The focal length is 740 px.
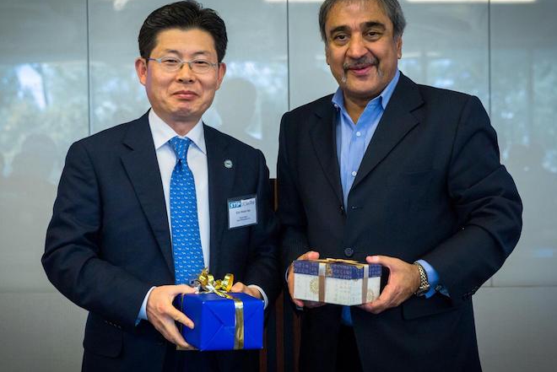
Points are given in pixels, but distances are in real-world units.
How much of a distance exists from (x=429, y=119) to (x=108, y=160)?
3.35 feet

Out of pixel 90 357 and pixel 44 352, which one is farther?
pixel 44 352

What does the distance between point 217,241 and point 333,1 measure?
88cm

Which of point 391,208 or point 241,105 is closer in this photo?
point 391,208

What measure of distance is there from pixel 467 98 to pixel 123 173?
112cm

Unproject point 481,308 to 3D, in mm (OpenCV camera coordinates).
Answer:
(1444, 870, 5260)

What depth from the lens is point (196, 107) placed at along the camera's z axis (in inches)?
91.2

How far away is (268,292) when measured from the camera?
92.4 inches

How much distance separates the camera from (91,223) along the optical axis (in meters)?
2.25

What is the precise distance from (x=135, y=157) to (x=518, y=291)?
3.80 m

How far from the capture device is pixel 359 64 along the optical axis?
2362 mm

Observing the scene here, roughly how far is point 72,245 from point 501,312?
3.85m

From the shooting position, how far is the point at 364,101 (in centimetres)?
245

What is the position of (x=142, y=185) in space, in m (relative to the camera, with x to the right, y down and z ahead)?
(-0.42, 0.00, 2.27)

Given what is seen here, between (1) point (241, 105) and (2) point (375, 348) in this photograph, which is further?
(1) point (241, 105)

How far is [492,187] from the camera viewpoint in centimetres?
227

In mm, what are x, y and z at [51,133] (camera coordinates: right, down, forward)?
(-1617, -372, 5208)

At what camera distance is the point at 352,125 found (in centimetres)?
247

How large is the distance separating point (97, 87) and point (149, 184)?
3.17m

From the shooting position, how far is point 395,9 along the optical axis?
241cm

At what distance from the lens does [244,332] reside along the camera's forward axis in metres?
2.00
